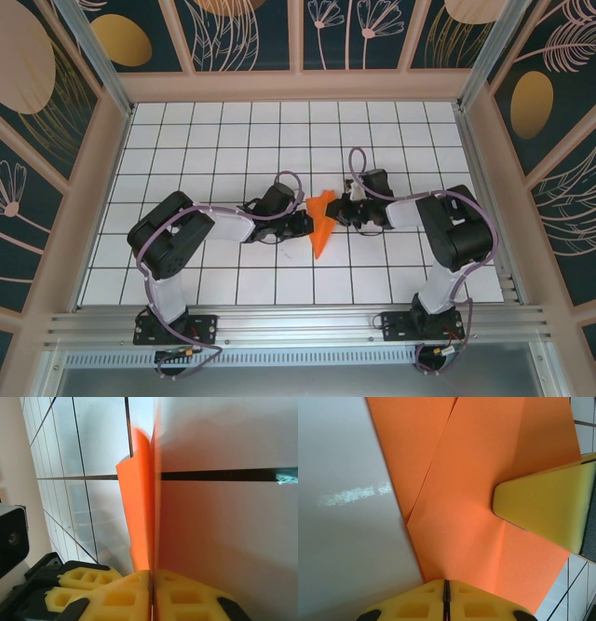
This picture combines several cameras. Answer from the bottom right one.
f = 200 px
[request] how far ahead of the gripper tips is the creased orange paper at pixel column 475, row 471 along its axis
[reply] 1.4 inches
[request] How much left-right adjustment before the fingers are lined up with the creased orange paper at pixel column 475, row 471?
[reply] right by 0.6 inches
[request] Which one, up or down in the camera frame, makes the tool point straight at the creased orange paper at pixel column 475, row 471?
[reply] up
